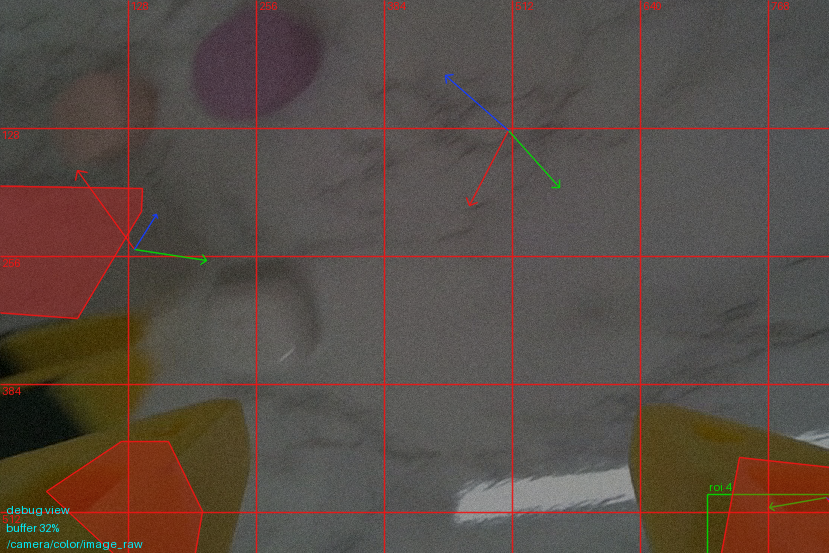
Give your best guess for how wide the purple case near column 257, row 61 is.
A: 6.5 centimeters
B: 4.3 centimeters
B: 4.3 centimeters
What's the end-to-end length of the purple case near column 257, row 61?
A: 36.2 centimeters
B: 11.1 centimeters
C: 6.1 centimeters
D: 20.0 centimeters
C: 6.1 centimeters
